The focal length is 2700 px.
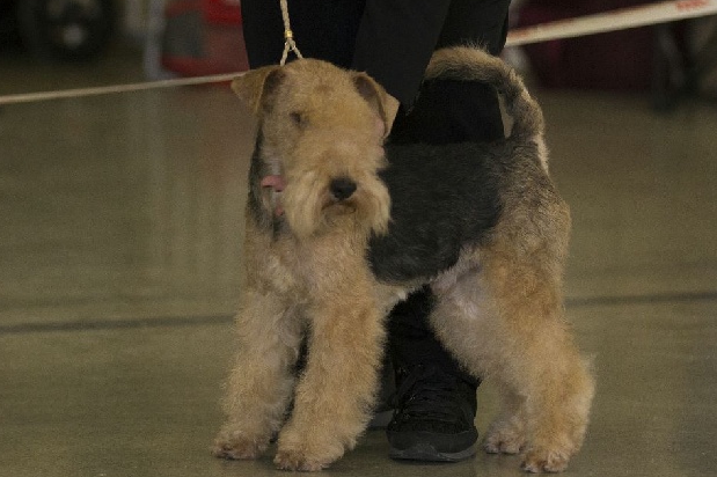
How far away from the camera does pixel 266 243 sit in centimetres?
485

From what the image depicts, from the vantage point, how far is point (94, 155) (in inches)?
470

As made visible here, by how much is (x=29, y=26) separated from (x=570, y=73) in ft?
11.7

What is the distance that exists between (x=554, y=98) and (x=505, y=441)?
34.3 ft

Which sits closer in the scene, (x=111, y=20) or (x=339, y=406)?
(x=339, y=406)

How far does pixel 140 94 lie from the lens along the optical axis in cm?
1552

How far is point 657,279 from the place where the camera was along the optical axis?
8.14 meters

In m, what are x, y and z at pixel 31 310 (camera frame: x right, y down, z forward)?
(-0.89, 0.20, 7.38)

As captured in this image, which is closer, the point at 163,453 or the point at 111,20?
the point at 163,453

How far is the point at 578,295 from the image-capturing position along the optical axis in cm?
777

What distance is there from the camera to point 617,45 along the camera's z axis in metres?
15.6

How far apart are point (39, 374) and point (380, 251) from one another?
1582 mm

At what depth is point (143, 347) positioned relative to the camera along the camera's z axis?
22.0ft

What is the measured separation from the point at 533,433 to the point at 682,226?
4.52 meters

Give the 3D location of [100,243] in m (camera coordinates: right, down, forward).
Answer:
(-0.85, 0.02, 8.89)

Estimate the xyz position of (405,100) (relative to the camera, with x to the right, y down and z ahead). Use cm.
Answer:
(9, -25, 496)

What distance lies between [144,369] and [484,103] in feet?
4.09

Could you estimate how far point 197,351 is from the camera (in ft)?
21.9

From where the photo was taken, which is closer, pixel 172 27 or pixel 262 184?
pixel 262 184

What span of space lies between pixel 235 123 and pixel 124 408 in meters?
8.21

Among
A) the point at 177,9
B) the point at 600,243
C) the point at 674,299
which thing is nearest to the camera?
the point at 674,299

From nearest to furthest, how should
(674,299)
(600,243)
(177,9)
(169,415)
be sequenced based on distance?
(169,415), (674,299), (600,243), (177,9)

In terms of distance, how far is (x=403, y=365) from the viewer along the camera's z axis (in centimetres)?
564
